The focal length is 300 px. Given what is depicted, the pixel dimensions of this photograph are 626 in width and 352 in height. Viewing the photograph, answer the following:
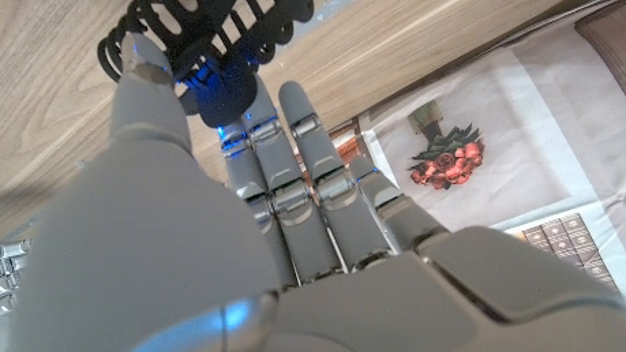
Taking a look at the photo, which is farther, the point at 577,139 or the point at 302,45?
the point at 577,139

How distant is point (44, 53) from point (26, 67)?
21 mm

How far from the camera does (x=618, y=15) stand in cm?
37.9

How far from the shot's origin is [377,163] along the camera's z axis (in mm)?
487

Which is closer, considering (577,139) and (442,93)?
(577,139)

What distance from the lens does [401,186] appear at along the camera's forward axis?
0.470m

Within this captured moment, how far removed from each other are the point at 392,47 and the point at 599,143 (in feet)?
0.805

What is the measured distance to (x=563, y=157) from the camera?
1.263 feet

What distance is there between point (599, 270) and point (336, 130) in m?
0.369

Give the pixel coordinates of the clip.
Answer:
[218, 6]

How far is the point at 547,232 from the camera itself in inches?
15.36

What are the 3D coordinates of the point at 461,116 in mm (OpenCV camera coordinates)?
(198, -72, 439)

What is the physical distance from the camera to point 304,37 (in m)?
0.299

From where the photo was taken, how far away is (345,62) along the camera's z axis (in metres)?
0.364

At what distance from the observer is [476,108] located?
431mm

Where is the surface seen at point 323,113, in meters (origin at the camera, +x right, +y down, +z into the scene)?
(0.014, -0.087, 0.480)

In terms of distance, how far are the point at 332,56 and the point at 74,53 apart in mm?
238

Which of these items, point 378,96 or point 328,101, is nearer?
point 328,101
